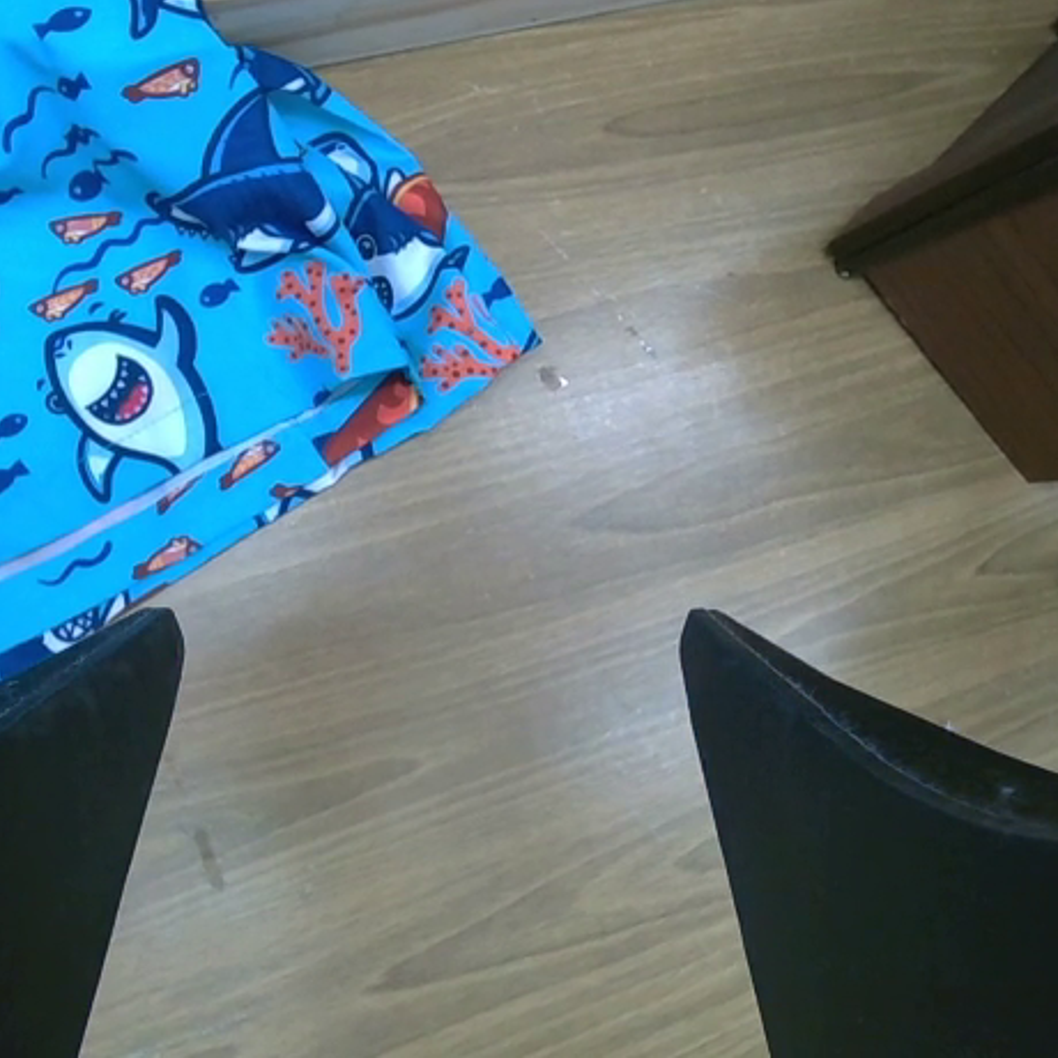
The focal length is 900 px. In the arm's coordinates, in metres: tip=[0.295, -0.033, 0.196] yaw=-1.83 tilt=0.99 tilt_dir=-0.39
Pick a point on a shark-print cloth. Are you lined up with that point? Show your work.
Shark-print cloth: pixel (88, 286)
Where the gripper would land if it went straight down: (353, 622)
Gap right in the image ≈ -0.094 m
Gap up in the image ≈ 0.116 m
Image right, in the arm's axes = (cos(yaw), sin(yaw)) = (cos(-1.83), sin(-1.83)) = (-0.256, -0.967)
Image up, in the arm's axes = (-sin(yaw), cos(yaw)) = (0.967, -0.256)
Move = gap right × image right + gap up × image up = -0.094 × (-0.256, -0.967) + 0.116 × (0.967, -0.256) = (0.136, 0.061) m
New position = tip + move = (0.295, -0.033) + (0.136, 0.061) = (0.431, 0.028) m
Length of the move = √(0.136² + 0.061²) = 0.149 m
Lined up (within 0.02 m)? 0.149 ≥ 0.02, so no
